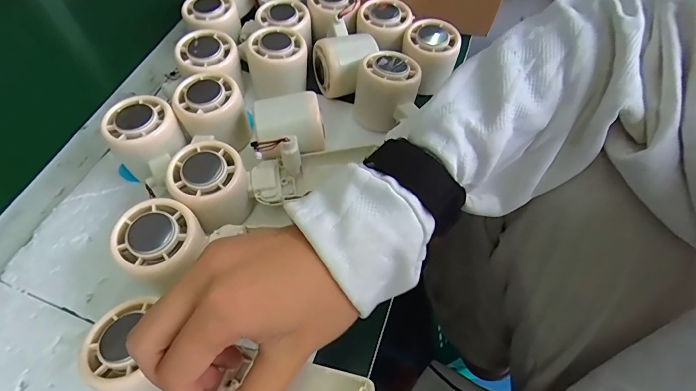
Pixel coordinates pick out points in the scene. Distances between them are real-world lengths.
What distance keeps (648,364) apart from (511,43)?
202 millimetres

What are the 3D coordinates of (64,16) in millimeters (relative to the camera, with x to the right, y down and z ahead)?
(-517, -326, 713)

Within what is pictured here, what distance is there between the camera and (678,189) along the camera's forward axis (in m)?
0.212

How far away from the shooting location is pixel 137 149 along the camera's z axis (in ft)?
1.006

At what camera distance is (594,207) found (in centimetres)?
23.2

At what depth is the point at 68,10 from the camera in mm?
717

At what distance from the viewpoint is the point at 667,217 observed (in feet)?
0.737

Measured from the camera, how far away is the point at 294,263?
7.39 inches

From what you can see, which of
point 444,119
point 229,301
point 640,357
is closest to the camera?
point 229,301

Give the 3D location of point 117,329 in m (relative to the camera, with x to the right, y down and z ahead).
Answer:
(-0.134, 0.078, 0.228)

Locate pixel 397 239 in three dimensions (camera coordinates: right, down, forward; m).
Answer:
(0.026, 0.023, 0.202)

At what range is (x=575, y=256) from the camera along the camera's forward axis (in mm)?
251

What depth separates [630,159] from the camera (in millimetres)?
208

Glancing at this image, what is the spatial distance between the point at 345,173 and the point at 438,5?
0.322 meters

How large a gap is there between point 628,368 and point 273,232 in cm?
23.0

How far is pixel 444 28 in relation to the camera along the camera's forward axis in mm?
386

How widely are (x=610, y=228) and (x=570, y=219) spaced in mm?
22

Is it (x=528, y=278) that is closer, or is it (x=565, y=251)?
(x=565, y=251)

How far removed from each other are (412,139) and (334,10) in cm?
24.5

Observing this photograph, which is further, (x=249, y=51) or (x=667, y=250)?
(x=249, y=51)

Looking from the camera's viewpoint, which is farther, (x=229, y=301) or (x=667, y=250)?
(x=667, y=250)

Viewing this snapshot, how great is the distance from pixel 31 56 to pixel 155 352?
77.1 centimetres

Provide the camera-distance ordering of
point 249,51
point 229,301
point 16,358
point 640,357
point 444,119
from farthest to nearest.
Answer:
1. point 249,51
2. point 16,358
3. point 640,357
4. point 444,119
5. point 229,301
